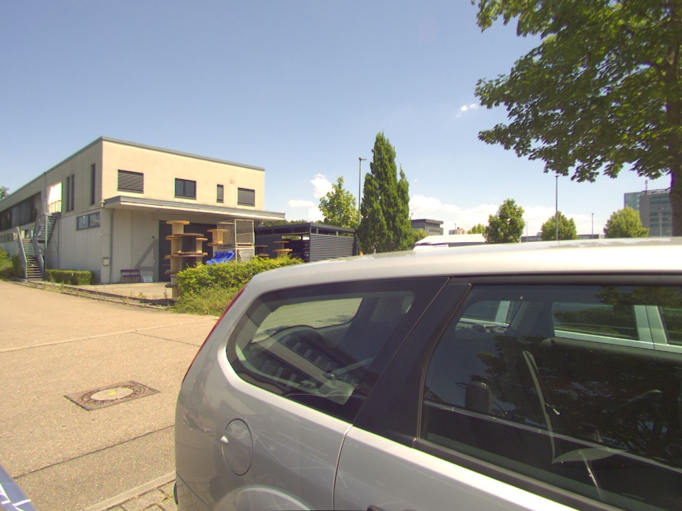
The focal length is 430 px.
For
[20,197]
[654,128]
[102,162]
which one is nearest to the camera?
[654,128]

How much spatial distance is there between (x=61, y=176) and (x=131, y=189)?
10.7 metres

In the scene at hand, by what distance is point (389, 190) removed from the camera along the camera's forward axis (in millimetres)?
26715

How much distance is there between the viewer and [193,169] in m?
30.6

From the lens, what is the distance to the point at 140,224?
2797 cm

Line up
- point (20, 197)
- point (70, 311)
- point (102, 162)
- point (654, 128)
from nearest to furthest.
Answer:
point (654, 128), point (70, 311), point (102, 162), point (20, 197)

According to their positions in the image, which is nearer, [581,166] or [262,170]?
[581,166]

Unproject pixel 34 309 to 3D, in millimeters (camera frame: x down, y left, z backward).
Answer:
(1794, 10523, -14184)

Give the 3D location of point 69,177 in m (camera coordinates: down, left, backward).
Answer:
(-5.75, 20.57, -31.42)

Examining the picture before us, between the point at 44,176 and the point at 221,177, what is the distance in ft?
60.9

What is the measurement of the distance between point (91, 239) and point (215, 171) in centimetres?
982

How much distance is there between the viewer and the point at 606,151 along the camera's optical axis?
1024 cm

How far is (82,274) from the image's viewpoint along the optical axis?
25.5m

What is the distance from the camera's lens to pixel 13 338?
8.24 m

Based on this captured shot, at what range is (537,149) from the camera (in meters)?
10.5

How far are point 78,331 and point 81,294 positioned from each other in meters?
13.9

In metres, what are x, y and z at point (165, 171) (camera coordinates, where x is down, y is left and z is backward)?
(-5.69, 12.28, -29.13)

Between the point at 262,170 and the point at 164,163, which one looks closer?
the point at 164,163

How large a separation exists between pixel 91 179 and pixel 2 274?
708 inches

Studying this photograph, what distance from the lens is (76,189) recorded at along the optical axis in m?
30.2

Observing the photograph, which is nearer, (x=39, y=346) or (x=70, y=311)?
(x=39, y=346)

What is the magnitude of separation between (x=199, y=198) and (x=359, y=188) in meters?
11.8

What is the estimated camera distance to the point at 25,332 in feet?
29.5
